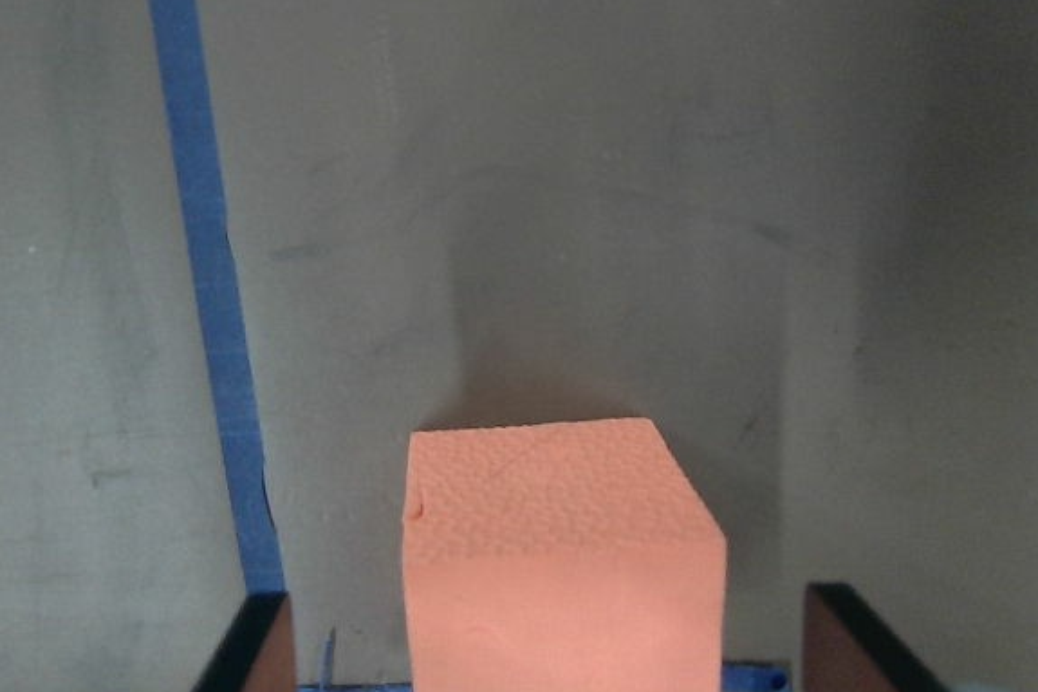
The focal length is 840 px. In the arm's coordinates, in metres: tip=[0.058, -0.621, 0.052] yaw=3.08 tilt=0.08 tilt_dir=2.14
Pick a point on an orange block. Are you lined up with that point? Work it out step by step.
Orange block: at (556, 582)
Where the gripper would land: (542, 606)
Error right in the image ≈ 0.001 m
Error up in the image ≈ 0.010 m
Image right, in the arm's axes = (cos(yaw), sin(yaw)) = (cos(3.08), sin(3.08)) = (-0.998, 0.062)
Image up, in the arm's axes = (-sin(yaw), cos(yaw)) = (-0.062, -0.998)
Move = error right · image right + error up · image up = 0.001 · (-0.998, 0.062) + 0.010 · (-0.062, -0.998) = (-0.002, -0.010) m
Goal = tip + move = (0.058, -0.621) + (-0.002, -0.010) = (0.056, -0.631) m
Distance to move = √((-0.002)² + (-0.010)²) = 0.010 m
Lined up (within 0.02 m)? 0.010 < 0.02, so yes
